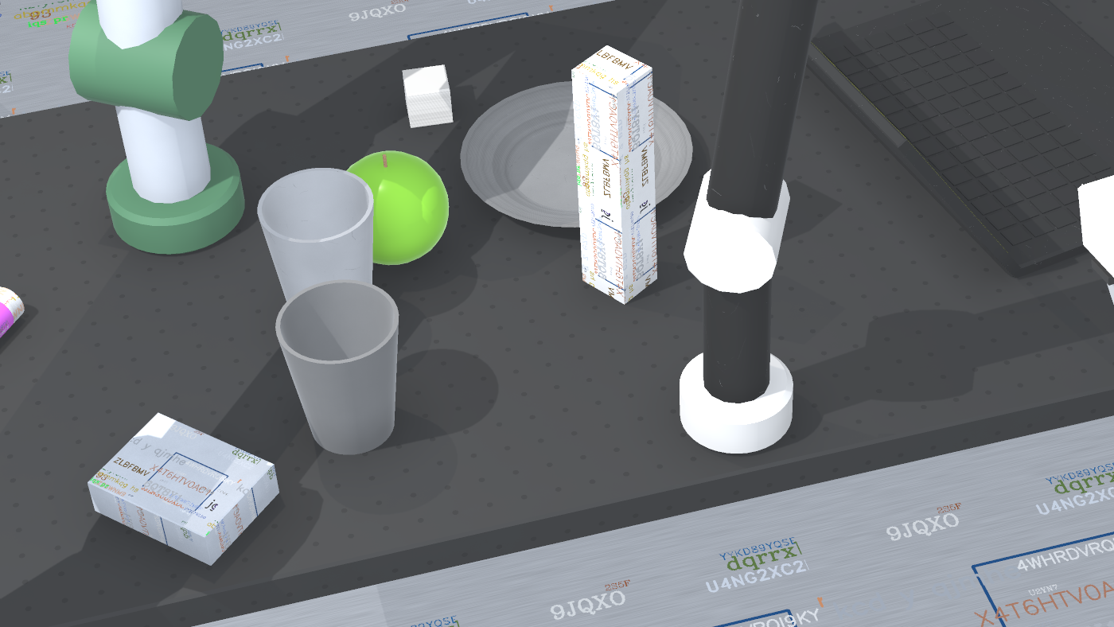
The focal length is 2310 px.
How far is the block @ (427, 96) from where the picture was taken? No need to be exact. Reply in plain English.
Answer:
About 6 ft from the camera.
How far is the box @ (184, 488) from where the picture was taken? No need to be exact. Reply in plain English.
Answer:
About 5 ft from the camera.
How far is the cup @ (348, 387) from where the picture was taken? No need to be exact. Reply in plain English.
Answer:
About 5 ft from the camera.
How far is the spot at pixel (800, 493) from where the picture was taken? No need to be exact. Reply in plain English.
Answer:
About 9 ft from the camera.
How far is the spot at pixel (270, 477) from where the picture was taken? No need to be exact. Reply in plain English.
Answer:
About 5 ft from the camera.
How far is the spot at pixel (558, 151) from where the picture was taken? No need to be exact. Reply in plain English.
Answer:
About 6 ft from the camera.
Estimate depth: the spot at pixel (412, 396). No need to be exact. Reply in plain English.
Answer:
Estimated at 5 ft.
